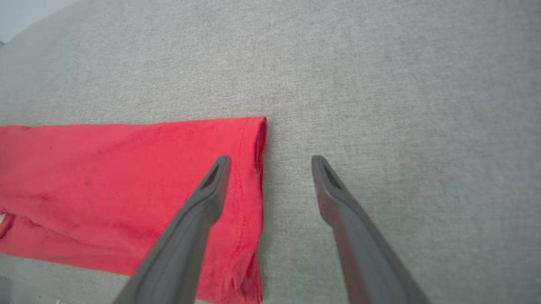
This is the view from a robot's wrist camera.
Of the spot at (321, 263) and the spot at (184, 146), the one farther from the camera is the spot at (184, 146).
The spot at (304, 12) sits 181 millimetres from the camera.
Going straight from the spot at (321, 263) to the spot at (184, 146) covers 129 millimetres.
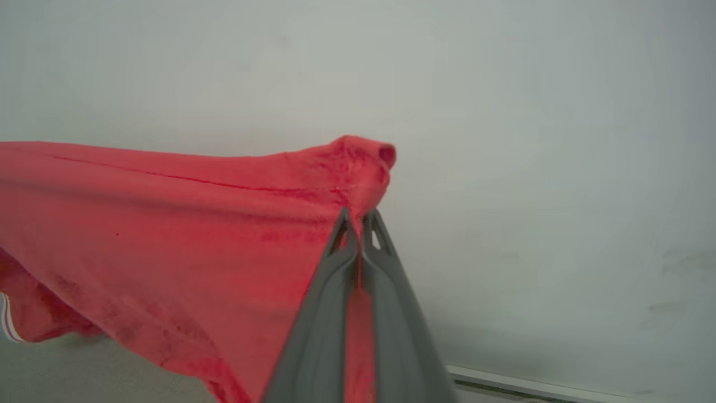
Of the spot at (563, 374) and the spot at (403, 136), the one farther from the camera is the spot at (563, 374).
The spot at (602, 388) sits 408 millimetres from the camera.
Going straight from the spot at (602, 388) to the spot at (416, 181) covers 478 millimetres.
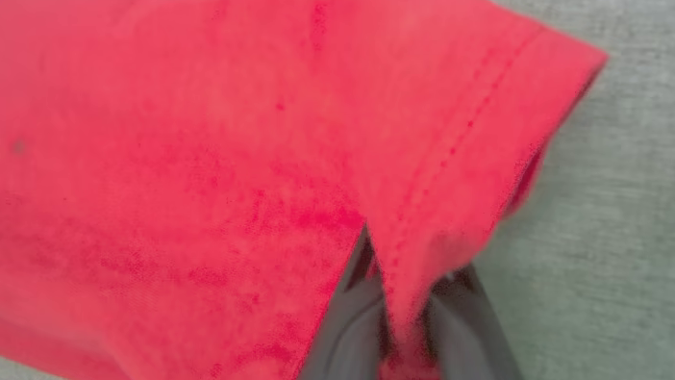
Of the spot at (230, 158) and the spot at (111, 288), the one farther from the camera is the spot at (111, 288).
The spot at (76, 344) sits 167 millimetres from the camera.
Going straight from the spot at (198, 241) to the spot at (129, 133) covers 39 millimetres.
